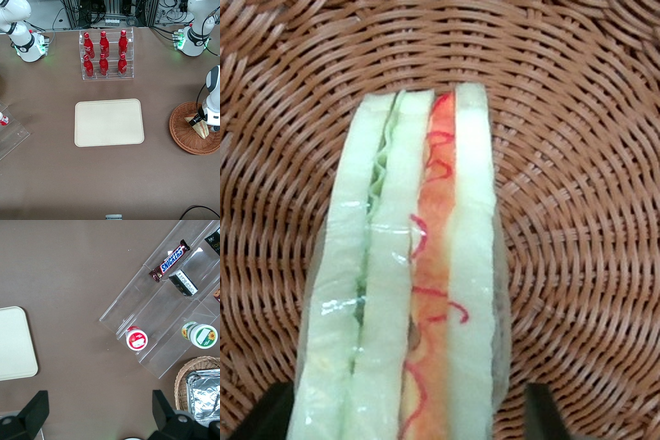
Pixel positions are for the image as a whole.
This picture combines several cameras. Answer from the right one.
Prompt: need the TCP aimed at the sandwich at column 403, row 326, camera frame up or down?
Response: Up.

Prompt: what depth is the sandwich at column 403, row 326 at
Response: 5.0 inches.

